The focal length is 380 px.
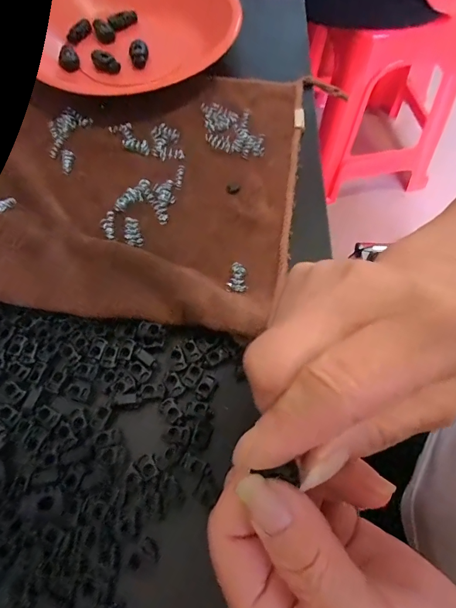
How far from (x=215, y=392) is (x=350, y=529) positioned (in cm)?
9.3

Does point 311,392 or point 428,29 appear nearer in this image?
point 311,392

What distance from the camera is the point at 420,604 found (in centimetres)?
13.6

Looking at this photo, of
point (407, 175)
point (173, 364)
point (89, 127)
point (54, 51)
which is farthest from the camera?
point (407, 175)

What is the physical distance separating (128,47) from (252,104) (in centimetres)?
13.7

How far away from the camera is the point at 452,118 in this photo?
1107mm

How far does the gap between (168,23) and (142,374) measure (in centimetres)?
33.3

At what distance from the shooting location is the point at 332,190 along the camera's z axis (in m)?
1.197

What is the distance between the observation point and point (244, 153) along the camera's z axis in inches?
11.53

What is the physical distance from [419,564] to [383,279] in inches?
4.91

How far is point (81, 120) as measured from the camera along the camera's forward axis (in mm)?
309

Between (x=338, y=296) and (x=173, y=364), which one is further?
(x=173, y=364)

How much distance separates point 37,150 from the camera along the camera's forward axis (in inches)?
11.80

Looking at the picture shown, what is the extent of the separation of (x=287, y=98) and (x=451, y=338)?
26.6 centimetres

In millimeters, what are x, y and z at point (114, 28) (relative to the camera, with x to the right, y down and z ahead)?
(-108, -262, 364)

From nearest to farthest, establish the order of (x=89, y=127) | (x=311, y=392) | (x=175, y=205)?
(x=311, y=392)
(x=175, y=205)
(x=89, y=127)

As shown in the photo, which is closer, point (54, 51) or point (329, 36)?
point (54, 51)

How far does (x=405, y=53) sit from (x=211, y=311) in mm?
957

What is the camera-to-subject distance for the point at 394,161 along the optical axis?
1130 millimetres

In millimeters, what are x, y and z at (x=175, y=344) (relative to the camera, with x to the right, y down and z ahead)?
(-31, 24, 226)

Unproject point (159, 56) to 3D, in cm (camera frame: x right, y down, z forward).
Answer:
(-6.2, -22.5, 34.8)

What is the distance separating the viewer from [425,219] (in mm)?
1269

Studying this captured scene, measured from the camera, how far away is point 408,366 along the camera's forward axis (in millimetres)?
117
